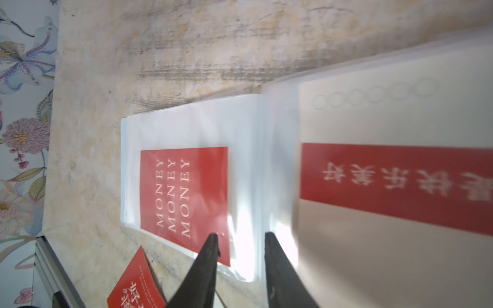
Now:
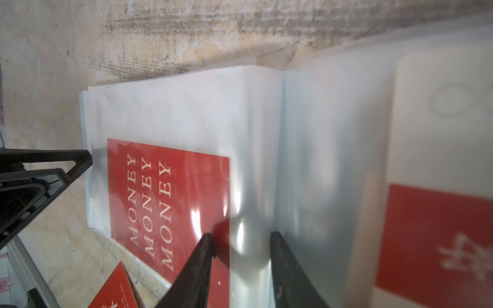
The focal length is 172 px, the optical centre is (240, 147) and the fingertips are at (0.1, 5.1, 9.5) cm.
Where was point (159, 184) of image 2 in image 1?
[180, 175]
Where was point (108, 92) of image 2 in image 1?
[145, 117]
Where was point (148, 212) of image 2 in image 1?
[171, 198]
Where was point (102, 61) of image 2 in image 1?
[135, 97]
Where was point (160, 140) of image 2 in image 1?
[182, 144]
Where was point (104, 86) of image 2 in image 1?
[141, 114]
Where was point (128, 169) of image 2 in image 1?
[157, 169]
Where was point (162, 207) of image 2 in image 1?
[182, 191]
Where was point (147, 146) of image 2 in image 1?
[173, 150]
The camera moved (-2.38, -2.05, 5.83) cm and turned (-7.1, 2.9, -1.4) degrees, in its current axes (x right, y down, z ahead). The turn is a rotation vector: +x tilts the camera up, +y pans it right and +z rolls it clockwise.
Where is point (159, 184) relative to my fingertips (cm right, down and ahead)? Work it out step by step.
Match in image 1: (180, 175)
Lens distortion: small
Corrected for the turn = (180, 175) rotated by (7.1, -2.9, 1.4) degrees = (170, 152)
Shift in y = 152 - 184 = -32 px
Pixels from centre = 152 - 147 = 5 px
Depth = (focal length * move down - pixels from centre * move ahead) / shift = (172 * (-2.05) - 5 * 5.83) / (-32) = (-352.6 - 29.15) / (-32) = -381.75 / (-32) = 11.9 cm
Right of the camera ≈ -5.6 cm
Down from the camera ≈ 2.4 cm
Offset = (right, down, depth) - fingertips = (-5.6, 2.4, 11.9) - (0.1, 5.1, 9.5) = (-5.7, -2.7, 2.4) cm
Is that point where the fingertips would close? no
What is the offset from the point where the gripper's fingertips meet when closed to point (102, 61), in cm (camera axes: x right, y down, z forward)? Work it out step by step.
Match in image 1: (135, 97)
Lens distortion: small
Corrected for the turn = (135, 97) rotated by (7.1, -2.9, 1.4) degrees = (119, 68)
Shift in x = 119 - 102 = 17 px
Pixels from centre = 119 - 240 = -121 px
Depth = (focal length * move right - pixels from centre * move ahead) / shift = (172 * (-2.38) - (-121) * 5.83) / 17 = (-409.36 - (-705.43)) / 17 = 296.07 / 17 = 17.4 cm
Right of the camera ≈ -14.0 cm
Down from the camera ≈ -8.1 cm
Offset = (right, down, depth) - fingertips = (-14.0, -8.1, 17.4) - (0.1, 5.1, 9.5) = (-14.1, -13.2, 7.9) cm
Is that point where the fingertips would close? no
